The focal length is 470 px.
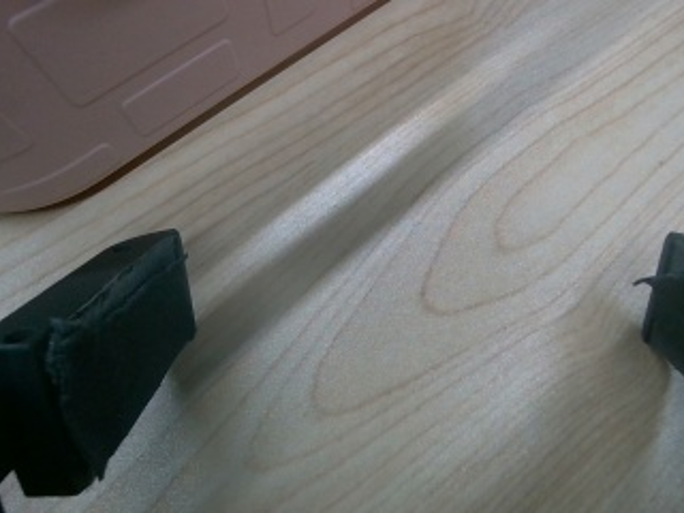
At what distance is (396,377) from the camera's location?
92 millimetres

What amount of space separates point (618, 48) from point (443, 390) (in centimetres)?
10.5

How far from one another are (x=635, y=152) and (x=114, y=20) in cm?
11.4

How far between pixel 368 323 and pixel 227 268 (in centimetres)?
3.3

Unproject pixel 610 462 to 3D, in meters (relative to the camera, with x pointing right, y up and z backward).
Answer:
(0.050, -0.039, -0.082)

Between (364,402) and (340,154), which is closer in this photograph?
(364,402)

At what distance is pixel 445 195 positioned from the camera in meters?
0.106

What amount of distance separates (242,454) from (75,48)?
0.077 metres

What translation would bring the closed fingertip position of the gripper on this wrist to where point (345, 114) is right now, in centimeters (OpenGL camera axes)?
(-1.9, 3.8, -0.7)

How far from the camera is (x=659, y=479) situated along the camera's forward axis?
81mm

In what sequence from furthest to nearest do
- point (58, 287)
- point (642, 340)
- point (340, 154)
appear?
point (340, 154)
point (642, 340)
point (58, 287)

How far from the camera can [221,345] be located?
0.319 ft

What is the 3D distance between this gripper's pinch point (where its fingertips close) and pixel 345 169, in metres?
0.029

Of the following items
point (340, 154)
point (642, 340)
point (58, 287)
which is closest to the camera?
point (58, 287)

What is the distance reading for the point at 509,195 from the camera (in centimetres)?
10.5

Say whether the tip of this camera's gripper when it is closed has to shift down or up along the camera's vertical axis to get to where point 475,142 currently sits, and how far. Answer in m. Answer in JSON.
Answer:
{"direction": "up", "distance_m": 0.030}

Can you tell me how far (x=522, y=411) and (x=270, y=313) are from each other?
0.178ft

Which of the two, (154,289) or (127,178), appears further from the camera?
(127,178)

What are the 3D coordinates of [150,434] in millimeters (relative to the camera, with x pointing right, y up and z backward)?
(-36, -34, -92)

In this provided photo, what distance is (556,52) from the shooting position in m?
0.120

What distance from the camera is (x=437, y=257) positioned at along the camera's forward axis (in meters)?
0.101

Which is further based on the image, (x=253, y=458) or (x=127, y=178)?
(x=127, y=178)

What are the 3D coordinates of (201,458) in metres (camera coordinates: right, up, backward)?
(-0.026, -0.038, -0.089)

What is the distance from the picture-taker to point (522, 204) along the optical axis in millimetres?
104

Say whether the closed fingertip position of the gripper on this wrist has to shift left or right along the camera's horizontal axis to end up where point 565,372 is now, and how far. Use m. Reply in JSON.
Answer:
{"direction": "right", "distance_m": 0.025}

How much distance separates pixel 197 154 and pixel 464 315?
7.3 cm

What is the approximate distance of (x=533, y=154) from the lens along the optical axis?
0.109m
